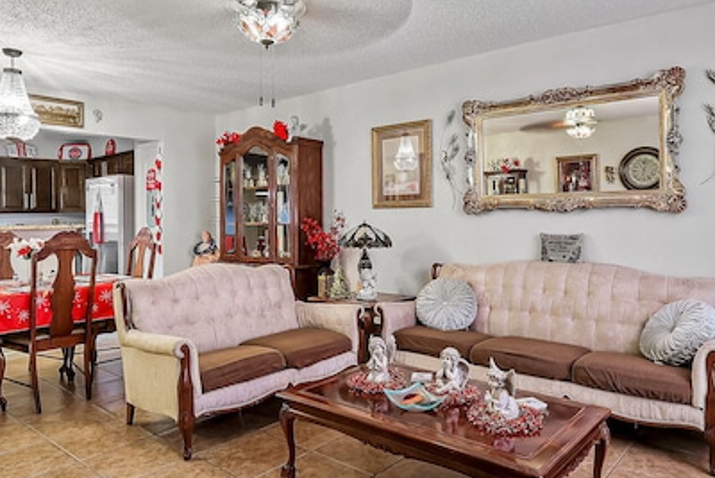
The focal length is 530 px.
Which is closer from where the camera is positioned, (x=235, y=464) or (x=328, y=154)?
(x=235, y=464)

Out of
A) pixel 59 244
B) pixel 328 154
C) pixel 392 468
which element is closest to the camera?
pixel 392 468

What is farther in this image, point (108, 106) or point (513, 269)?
point (108, 106)

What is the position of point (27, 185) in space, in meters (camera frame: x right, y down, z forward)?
(-4.32, -0.71, 6.83)

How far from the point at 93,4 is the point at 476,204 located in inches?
116

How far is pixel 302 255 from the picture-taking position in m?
4.84

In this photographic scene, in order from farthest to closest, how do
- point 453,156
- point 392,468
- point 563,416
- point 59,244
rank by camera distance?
point 453,156
point 59,244
point 392,468
point 563,416

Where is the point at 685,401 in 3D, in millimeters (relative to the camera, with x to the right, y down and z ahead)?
(1629, 807, 2731)

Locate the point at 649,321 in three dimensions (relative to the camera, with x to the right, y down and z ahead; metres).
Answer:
(1.67, 0.47, 3.13)

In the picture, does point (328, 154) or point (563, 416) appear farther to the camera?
point (328, 154)

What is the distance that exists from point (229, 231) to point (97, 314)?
65.0 inches

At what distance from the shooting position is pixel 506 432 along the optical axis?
81.1 inches

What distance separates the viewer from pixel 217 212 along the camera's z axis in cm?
626

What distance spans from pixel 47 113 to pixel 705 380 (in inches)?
214

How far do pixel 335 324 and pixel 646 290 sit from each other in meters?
2.03

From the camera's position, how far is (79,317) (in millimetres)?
3807

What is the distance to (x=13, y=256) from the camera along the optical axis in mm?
4959

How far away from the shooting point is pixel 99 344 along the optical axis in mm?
5411

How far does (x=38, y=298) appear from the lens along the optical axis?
11.6 ft

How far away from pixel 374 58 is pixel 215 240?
9.37 ft

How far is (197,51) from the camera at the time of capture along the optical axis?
13.0 feet

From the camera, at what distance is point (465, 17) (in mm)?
3401

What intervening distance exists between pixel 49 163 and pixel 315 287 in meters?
4.48
